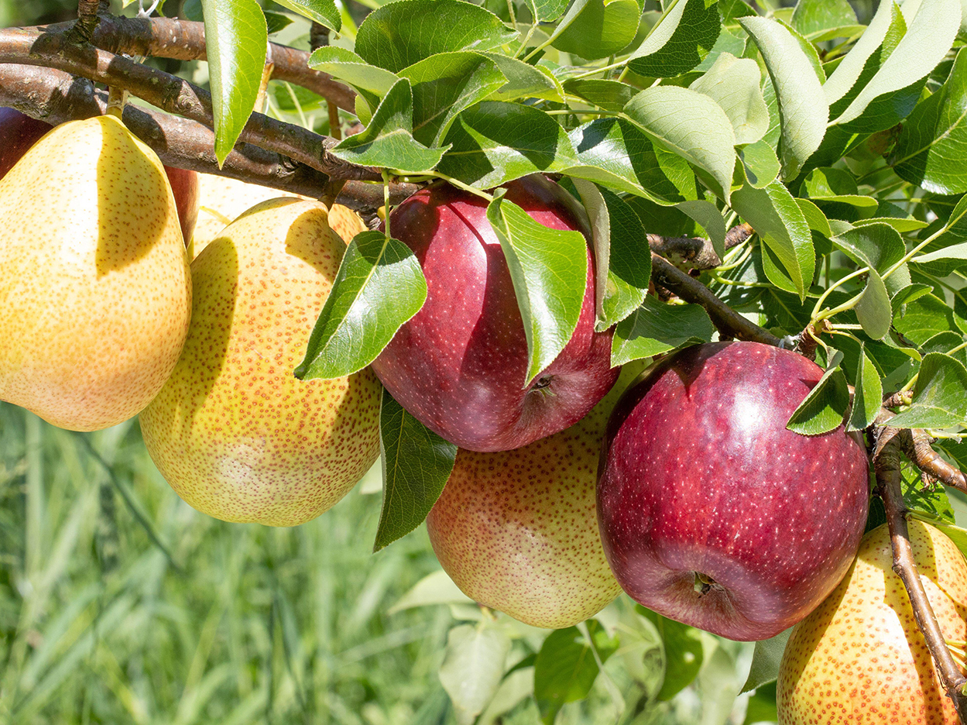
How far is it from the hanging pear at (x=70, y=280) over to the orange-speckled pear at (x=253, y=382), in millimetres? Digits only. 60
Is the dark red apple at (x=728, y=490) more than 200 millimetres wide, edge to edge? no
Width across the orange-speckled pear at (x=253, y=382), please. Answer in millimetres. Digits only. 57
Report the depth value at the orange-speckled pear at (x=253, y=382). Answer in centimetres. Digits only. 44.6
